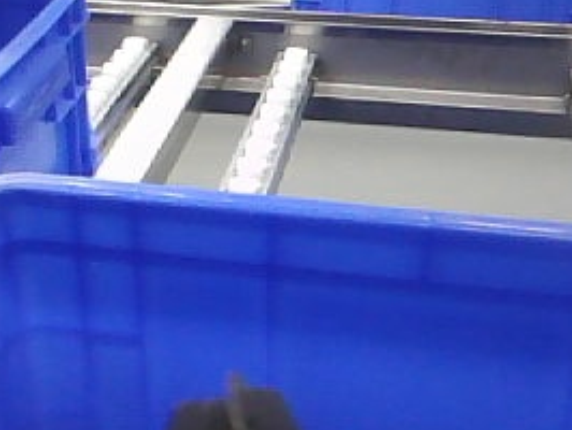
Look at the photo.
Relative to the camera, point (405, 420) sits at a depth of 20 inches.
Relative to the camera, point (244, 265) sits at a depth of 19 inches.
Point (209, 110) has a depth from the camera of 44 inches.
